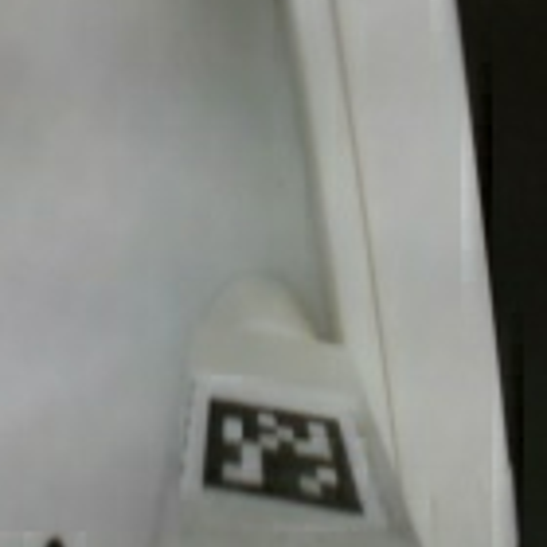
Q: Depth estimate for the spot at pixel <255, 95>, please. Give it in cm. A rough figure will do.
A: 14 centimetres, roughly.
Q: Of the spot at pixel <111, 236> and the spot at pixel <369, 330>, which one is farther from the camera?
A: Farther: the spot at pixel <111, 236>
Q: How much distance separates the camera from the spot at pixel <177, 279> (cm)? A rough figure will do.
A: 14 centimetres or so.
